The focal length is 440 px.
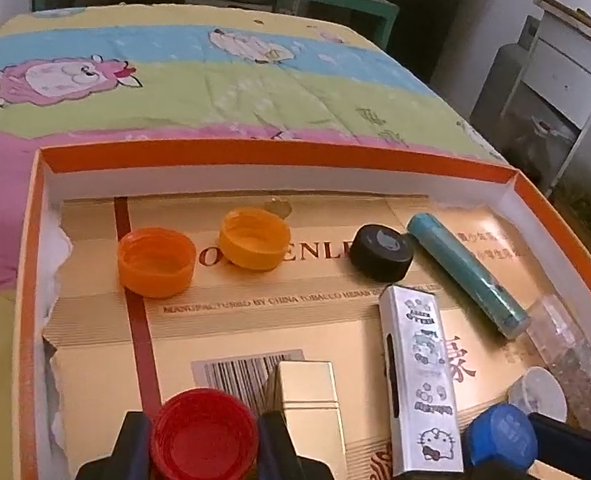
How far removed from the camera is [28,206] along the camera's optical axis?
0.447 feet

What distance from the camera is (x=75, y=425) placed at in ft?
0.362

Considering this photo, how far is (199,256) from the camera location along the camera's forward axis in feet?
0.596

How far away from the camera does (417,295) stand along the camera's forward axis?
0.583 ft

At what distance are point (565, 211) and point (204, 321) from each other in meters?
1.345

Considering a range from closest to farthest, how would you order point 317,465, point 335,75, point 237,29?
1. point 317,465
2. point 335,75
3. point 237,29

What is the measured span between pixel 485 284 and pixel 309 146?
10.9 centimetres

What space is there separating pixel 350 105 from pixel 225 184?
194 millimetres

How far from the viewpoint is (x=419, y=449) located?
0.425 feet

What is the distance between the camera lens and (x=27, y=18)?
42.9cm

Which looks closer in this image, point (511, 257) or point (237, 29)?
point (511, 257)

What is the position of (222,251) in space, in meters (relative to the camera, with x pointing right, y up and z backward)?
(-0.030, -0.005, -0.183)

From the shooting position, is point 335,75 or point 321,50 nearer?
point 335,75

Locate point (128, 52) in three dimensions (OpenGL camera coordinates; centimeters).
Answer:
(-14.2, 17.7, -35.6)

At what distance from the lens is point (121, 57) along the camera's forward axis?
0.344m

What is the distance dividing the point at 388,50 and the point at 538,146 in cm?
94.4

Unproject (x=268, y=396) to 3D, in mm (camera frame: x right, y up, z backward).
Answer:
(-8, -51, -137)

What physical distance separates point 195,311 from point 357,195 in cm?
12.7

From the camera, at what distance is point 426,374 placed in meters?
0.151

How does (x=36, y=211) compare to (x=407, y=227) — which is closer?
(x=36, y=211)

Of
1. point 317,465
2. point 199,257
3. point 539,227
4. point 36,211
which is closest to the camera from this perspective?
point 317,465

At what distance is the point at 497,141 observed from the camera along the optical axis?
1.466 meters

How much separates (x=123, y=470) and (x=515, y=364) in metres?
0.181
